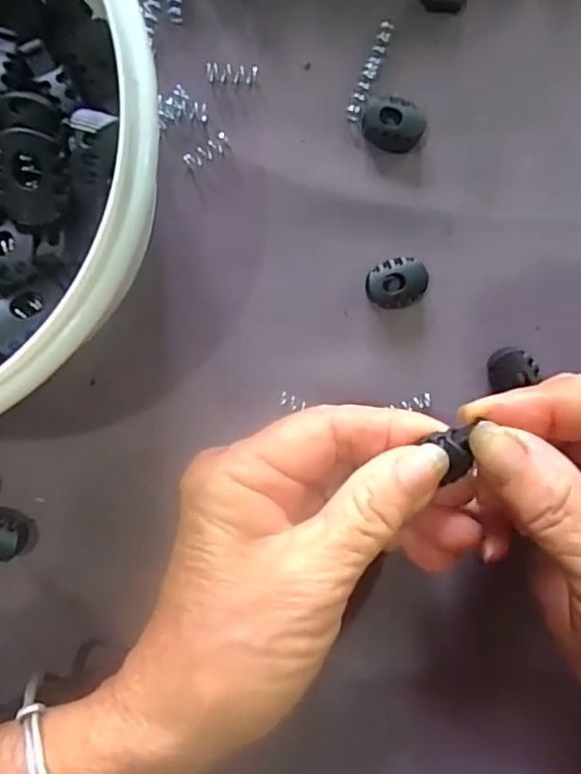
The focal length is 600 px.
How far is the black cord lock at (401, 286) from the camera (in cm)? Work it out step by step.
Edges: (365, 283), (428, 283)
Physical size ≈ 2.3 cm
Size in pixels = 428 - 365 = 63 px
Depth = focal length × physical size / size in pixels = 600 × 2.3 / 63 = 21.9 cm
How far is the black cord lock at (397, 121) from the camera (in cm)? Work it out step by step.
Edges: (360, 124), (427, 124)
Physical size ≈ 2.4 cm
Size in pixels = 427 - 360 = 67 px
Depth = focal length × physical size / size in pixels = 600 × 2.4 / 67 = 21.5 cm
